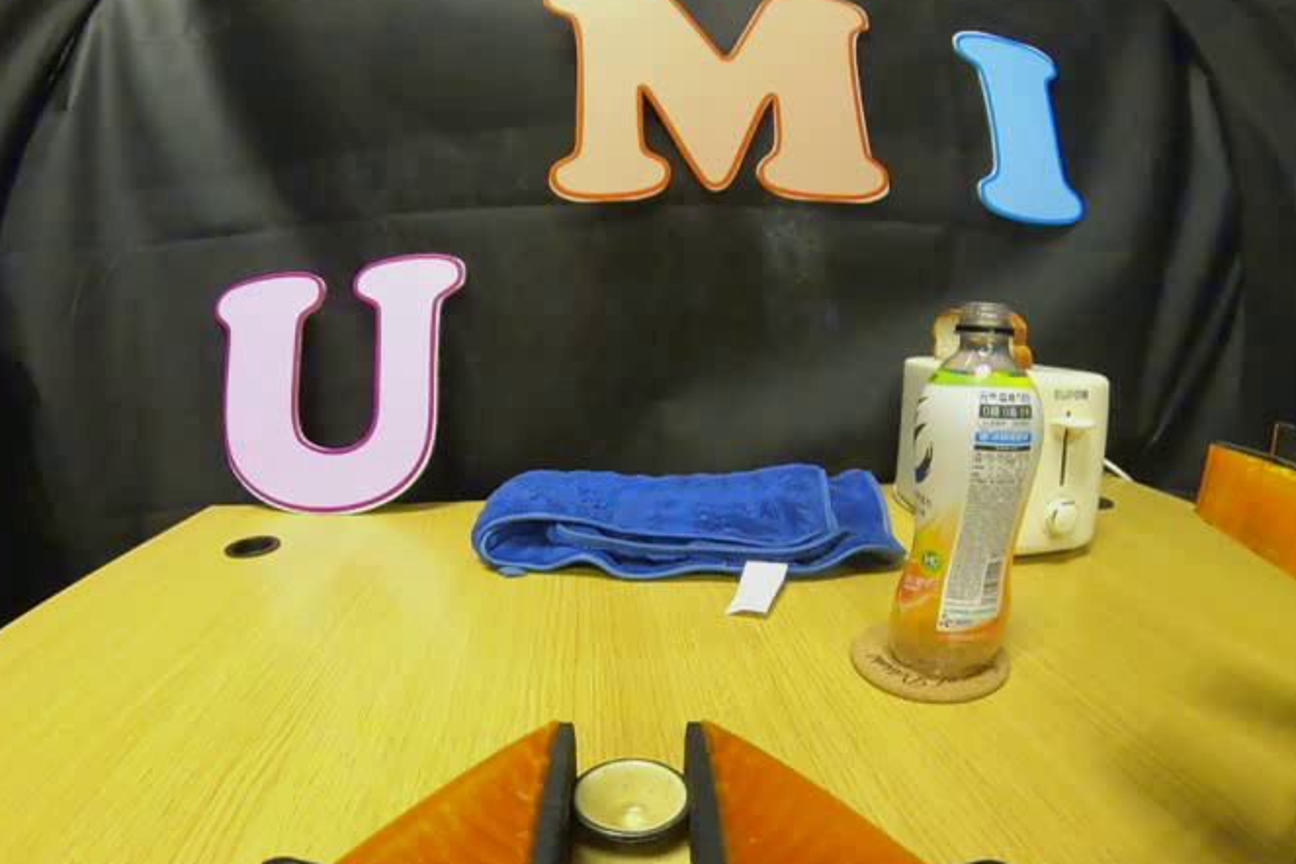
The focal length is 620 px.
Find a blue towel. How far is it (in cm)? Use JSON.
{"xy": [649, 526], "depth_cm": 48.3}
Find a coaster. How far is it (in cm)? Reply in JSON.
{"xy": [919, 687], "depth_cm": 27.2}
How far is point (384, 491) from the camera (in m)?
0.609
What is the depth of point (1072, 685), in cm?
25.5
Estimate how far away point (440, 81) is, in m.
0.537
